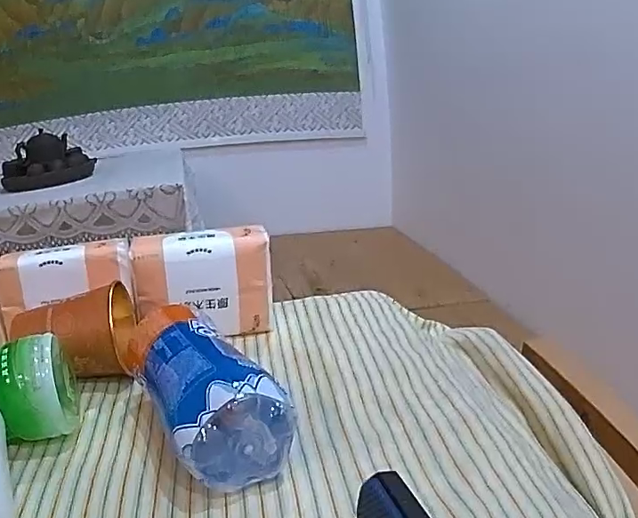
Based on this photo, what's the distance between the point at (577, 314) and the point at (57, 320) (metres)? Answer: 1.003 m
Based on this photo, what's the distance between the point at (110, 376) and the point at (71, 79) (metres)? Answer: 1.533 m
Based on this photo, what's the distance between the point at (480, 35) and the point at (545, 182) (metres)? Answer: 0.411 m
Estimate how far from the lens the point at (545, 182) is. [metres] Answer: 1.112 m
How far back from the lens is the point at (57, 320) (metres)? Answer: 0.361 m
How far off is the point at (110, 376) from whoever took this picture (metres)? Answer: 0.389 m
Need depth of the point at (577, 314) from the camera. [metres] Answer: 1.046 m
